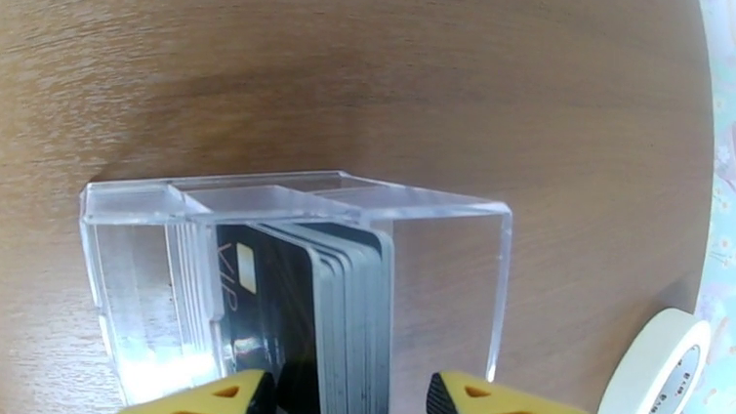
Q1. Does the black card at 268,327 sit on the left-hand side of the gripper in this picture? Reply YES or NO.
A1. YES

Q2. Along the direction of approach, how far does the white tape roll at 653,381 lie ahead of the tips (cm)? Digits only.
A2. 4.4

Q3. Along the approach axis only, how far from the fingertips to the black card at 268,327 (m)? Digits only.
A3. 0.008

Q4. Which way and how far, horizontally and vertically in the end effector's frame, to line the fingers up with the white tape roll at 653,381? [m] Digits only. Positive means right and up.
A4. [+0.183, -0.116]

